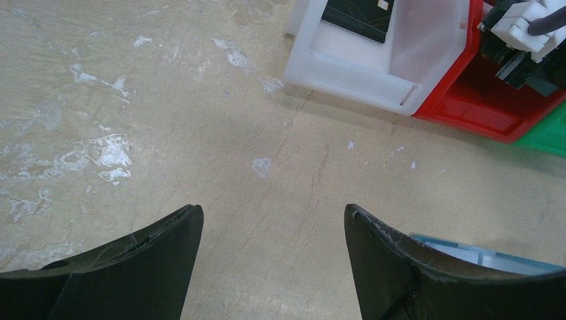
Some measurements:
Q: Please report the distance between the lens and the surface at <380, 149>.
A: Approximately 10.7 inches.
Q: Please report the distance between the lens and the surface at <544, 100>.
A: Approximately 9.7 inches.
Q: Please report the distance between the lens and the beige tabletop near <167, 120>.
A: Approximately 8.6 inches.
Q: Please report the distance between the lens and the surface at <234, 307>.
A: Approximately 8.8 inches.
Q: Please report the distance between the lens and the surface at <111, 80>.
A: Approximately 8.2 inches.
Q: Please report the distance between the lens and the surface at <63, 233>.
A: Approximately 7.7 inches.
